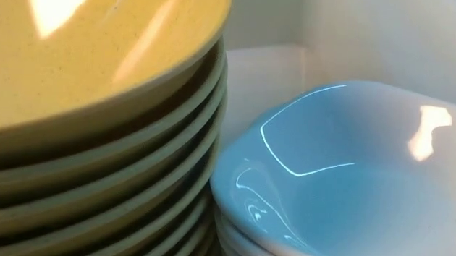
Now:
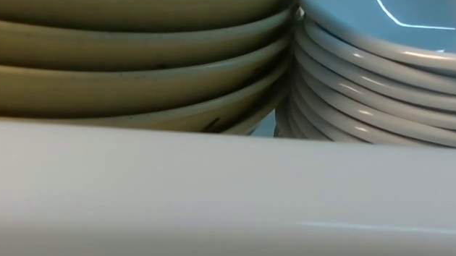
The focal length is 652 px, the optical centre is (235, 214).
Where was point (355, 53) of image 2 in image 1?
out of view
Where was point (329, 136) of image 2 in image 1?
out of view
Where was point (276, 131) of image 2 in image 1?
out of view
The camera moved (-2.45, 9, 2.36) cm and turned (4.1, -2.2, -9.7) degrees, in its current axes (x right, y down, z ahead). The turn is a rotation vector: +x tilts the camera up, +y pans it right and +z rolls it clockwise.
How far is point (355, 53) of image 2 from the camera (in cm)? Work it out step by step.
In image 1: out of view, so can't triangulate
Depth by eye: about 21.9 cm
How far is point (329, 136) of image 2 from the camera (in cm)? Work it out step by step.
In image 1: out of view, so can't triangulate
Depth by eye: about 24.1 cm
